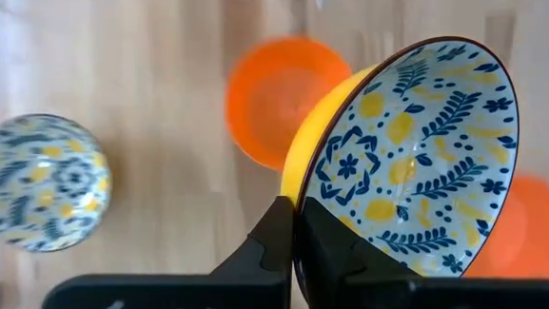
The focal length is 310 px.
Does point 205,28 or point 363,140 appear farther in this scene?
point 205,28

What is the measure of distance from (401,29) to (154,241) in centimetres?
33.8

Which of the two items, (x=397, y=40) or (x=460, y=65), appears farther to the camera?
(x=397, y=40)

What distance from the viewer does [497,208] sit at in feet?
0.48

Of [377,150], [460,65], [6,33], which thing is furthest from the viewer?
[6,33]

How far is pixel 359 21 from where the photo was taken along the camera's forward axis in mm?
316

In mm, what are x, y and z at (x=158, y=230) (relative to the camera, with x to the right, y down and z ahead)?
(-123, 80, 321)

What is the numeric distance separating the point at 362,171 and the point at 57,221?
0.982 feet

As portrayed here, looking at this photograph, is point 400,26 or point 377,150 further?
point 400,26

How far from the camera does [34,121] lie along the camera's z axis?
264 mm

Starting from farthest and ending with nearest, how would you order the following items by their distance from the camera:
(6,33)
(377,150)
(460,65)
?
(6,33) → (377,150) → (460,65)

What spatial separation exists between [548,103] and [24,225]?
1.747 ft

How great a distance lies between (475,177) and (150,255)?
303 mm

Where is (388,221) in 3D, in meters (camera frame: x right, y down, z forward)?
(0.058, 0.034, 0.156)

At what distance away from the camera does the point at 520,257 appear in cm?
30.6

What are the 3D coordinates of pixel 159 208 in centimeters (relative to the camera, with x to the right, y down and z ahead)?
(-12.1, 5.7, 32.1)

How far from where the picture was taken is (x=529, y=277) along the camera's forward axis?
295mm

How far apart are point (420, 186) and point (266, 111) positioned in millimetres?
187

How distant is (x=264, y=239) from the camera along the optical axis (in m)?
0.07

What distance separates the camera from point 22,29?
312mm

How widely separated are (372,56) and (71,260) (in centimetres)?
38.2

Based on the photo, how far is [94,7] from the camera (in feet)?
1.02

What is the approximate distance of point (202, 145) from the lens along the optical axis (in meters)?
0.32
